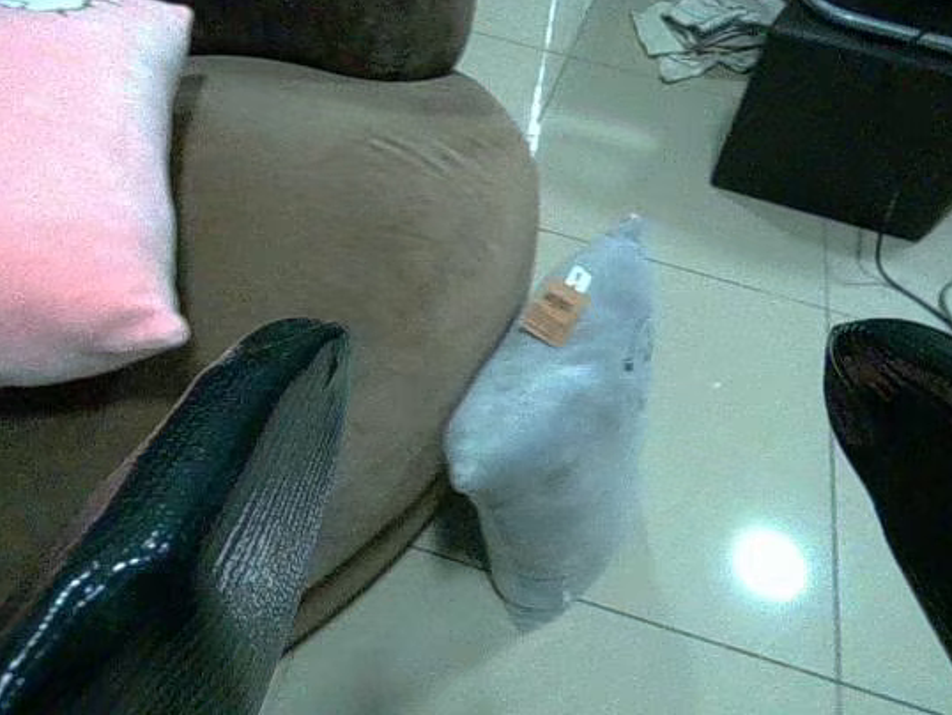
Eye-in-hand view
How far away from the viewer does the pillow seen at column 71, row 69 sit? A rough figure will do. Spell it out. Four hundred seventy-eight millimetres
How far away from the viewer does the orange tag sit? A rough figure will do. Spell it out. Five hundred forty-two millimetres
How wide does the orange tag measure? A rough figure will do. Spell it out. Thirty-seven millimetres
